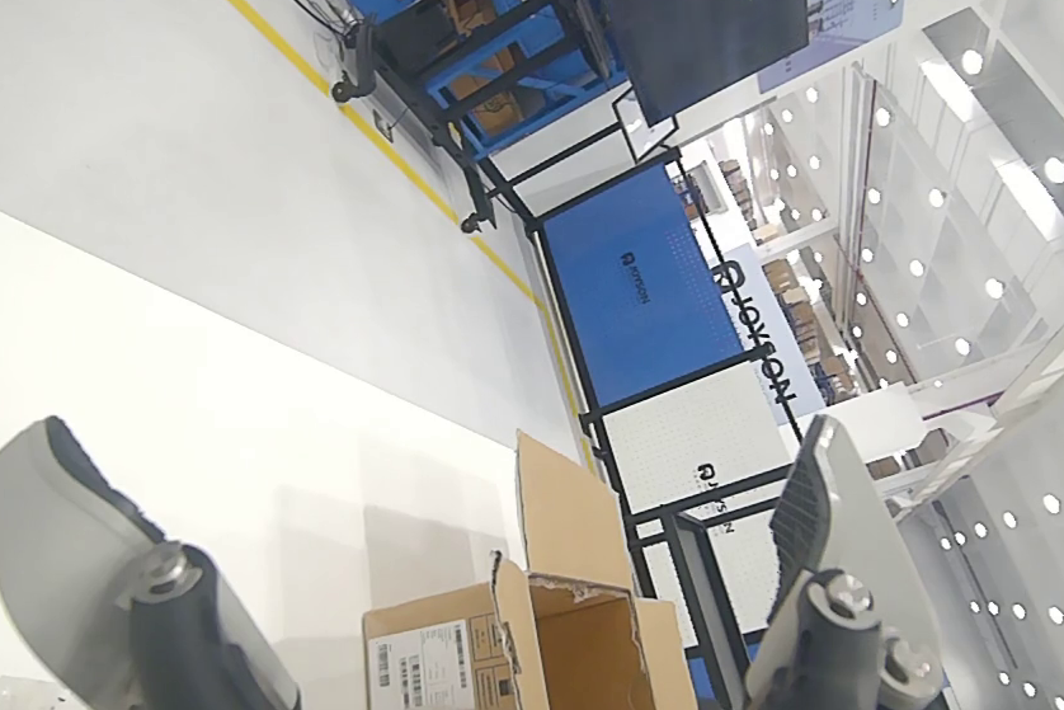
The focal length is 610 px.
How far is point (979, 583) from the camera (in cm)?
622.7
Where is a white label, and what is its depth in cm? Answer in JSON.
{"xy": [419, 668], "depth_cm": 47.8}
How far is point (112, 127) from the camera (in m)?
1.324
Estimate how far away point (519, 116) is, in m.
3.468
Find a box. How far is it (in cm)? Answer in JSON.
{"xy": [571, 673], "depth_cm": 71.9}
